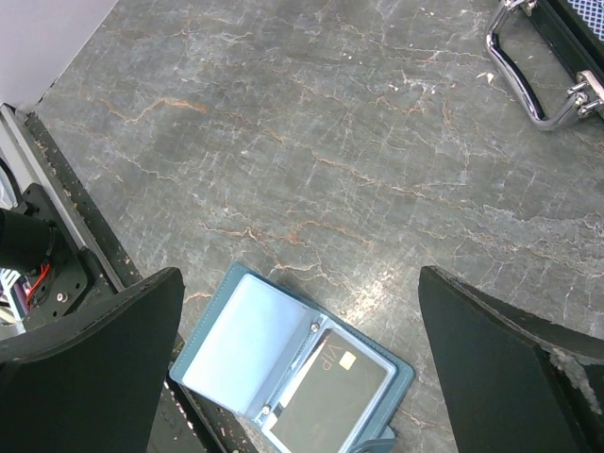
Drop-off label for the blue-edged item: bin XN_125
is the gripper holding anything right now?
No, the jaws are open with nothing gripped between them.
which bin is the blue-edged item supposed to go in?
It should go in bin XN_125.
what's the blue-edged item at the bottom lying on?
A grey stone-look surface
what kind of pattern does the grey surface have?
Marble-like veins, whitish and rusty orange
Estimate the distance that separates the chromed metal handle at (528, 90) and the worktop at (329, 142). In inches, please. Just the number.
6.1
